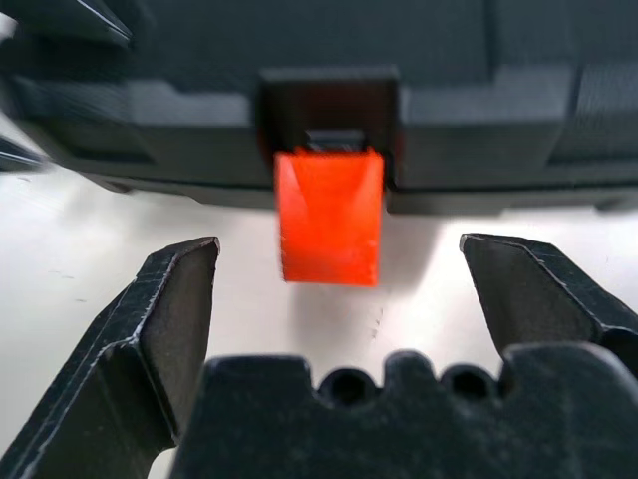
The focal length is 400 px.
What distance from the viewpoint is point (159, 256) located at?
0.257ft

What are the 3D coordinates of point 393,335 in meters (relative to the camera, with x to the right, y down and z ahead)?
(0.028, 0.034, 0.137)

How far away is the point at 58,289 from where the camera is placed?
154 millimetres

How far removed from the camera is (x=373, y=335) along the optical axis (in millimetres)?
138

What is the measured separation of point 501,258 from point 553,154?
1.42 inches

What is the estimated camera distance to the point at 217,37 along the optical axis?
112mm

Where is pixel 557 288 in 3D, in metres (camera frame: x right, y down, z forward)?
(0.043, 0.009, 0.068)

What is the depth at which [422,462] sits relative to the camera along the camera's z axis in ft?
0.14

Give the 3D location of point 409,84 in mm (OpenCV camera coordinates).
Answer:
(24, -38, 96)

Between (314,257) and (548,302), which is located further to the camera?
(314,257)

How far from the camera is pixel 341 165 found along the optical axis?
0.10 metres

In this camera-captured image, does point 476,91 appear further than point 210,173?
No

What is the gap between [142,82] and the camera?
0.11m

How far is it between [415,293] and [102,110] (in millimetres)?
117

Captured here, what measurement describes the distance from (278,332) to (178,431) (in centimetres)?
7.3

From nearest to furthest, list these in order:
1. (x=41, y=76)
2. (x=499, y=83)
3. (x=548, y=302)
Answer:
1. (x=548, y=302)
2. (x=499, y=83)
3. (x=41, y=76)

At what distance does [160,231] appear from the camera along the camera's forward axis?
0.527ft

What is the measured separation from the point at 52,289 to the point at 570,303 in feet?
0.56

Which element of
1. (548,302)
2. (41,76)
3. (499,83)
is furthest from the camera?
(41,76)

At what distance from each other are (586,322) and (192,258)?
0.07 m

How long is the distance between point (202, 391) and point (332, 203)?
2.48 inches

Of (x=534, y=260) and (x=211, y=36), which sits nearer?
(x=534, y=260)

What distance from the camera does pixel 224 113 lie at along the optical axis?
106 millimetres
